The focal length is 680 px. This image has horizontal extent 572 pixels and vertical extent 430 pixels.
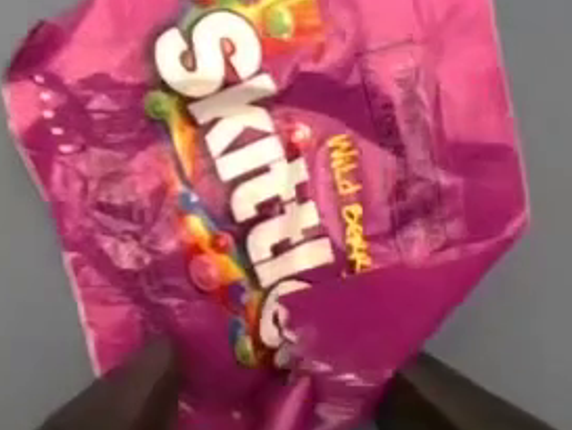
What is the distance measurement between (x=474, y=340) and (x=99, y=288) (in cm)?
5.5

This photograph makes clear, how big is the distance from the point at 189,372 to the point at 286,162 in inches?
1.27

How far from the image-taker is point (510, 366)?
0.101m

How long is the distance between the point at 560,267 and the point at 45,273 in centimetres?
7.6

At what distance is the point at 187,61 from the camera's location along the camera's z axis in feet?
0.305

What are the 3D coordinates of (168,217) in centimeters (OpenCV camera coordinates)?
(-1.6, 0.0, 9.3)

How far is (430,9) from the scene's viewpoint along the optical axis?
93 mm

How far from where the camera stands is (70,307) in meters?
0.098

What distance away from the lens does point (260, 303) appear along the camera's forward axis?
92 millimetres

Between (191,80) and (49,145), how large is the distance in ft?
0.075

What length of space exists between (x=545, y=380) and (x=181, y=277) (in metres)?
0.055

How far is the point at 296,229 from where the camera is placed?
0.302 feet

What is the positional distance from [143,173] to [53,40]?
0.076 ft

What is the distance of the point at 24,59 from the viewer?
9.6cm

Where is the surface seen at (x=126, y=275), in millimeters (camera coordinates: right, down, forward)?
(-23, 9, 94)

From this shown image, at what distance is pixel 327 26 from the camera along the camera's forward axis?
0.302ft

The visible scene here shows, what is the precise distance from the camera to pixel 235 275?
93 millimetres

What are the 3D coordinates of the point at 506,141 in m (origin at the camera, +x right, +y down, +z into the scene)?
(0.028, -0.009, 0.093)
